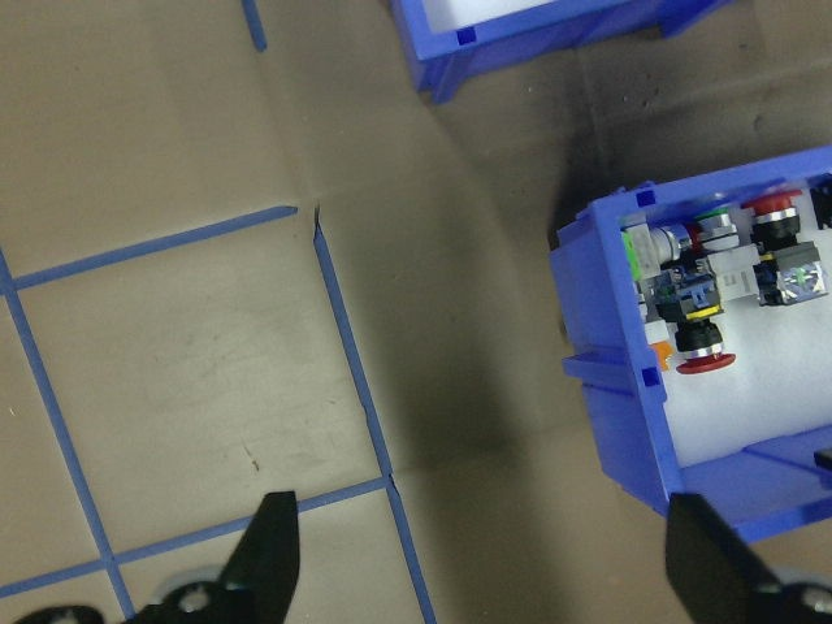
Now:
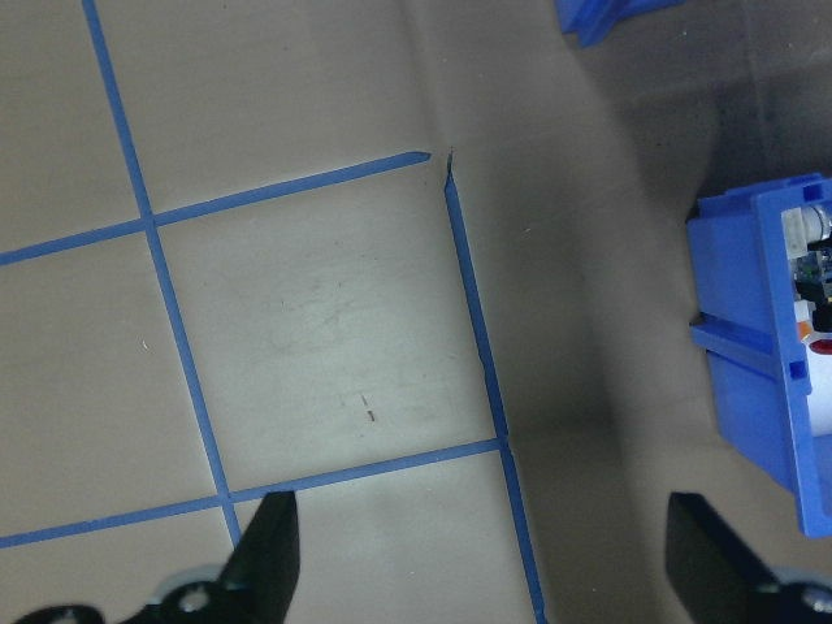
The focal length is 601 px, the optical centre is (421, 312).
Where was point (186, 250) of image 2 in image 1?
[51, 312]
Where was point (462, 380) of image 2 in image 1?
[343, 424]
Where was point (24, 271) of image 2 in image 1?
out of view
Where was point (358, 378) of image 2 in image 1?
[240, 430]
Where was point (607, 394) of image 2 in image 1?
[483, 426]
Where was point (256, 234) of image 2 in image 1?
[125, 293]
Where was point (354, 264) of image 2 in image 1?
[228, 317]
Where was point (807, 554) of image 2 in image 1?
hidden
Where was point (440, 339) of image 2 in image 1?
[319, 386]
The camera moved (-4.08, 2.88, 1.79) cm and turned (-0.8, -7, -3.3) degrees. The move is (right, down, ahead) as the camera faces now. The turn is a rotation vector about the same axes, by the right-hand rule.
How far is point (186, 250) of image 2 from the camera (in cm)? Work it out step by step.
In image 1: (51, 312)
Lens distortion: small
Without the rotation = (51, 312) rotated by (0.8, 7, 3.3) degrees = (146, 286)
Disparity in x = 146 - 186 = -40 px
Pixels from centre = 146 - 421 = -275 px
Depth = (focal length * move right - pixels from centre * move ahead) / disparity = (601 * (-4.08) - (-275) * 1.79) / (-40) = (-2452.08 - (-492.25)) / (-40) = -1959.83 / (-40) = 49.0 cm
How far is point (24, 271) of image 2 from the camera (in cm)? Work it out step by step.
In image 1: out of view, so can't triangulate
Depth by eye ≈ 49.5 cm
